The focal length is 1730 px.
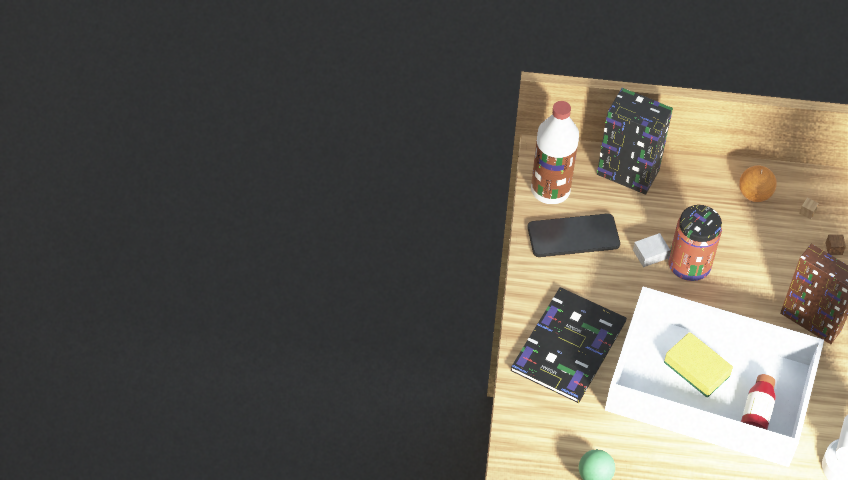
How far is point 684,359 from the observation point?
279.4 centimetres

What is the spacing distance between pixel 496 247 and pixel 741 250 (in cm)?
119.0

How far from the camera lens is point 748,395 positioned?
2762 millimetres

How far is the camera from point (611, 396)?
273.5cm

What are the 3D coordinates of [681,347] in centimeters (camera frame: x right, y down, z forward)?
(41.7, 17.4, 280.7)

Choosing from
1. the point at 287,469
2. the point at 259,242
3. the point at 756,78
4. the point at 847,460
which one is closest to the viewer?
the point at 847,460

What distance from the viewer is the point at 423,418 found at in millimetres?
3821

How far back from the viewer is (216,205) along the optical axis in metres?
4.144

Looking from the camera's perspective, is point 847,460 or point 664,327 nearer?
point 847,460

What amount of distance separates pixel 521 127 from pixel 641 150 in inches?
9.71

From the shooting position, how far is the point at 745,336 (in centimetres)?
282.5

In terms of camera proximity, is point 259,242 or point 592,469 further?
point 259,242

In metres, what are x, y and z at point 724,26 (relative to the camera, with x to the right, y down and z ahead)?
(0.783, -0.556, 4.519)

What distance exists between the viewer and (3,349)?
3.897 metres

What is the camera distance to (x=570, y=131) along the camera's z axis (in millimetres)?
2877

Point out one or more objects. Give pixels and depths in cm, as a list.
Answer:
- box [818, 294]: 278.8 cm
- sponge [698, 364]: 278.9 cm

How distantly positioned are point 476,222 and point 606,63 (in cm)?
61.3

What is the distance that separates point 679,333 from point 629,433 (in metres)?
0.210
